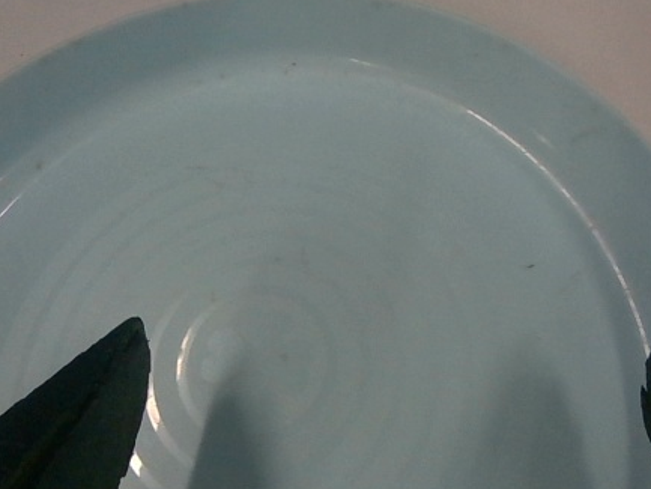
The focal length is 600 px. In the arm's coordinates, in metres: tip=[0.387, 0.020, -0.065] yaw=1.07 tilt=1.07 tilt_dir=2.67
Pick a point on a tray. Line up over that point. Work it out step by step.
Tray: pixel (305, 176)
Going straight down, the gripper lands at: (394, 380)
Gap right in the image ~ -0.020 m
Gap up in the image ~ 0.048 m
Image right, in the arm's axes = (cos(yaw), sin(yaw)) = (cos(1.07), sin(1.07)) = (0.480, 0.877)
Image up, in the arm's axes = (-sin(yaw), cos(yaw)) = (-0.877, 0.480)
Move = gap right * image right + gap up * image up = -0.020 * (0.480, 0.877) + 0.048 * (-0.877, 0.480) = (-0.052, 0.005) m
New position = tip + move = (0.387, 0.020) + (-0.052, 0.005) = (0.335, 0.025) m
Length of the move = sqrt((-0.052)**2 + 0.005**2) = 0.052 m
Lined up before the move (within 0.02 m)? 0.052 >= 0.02, so no
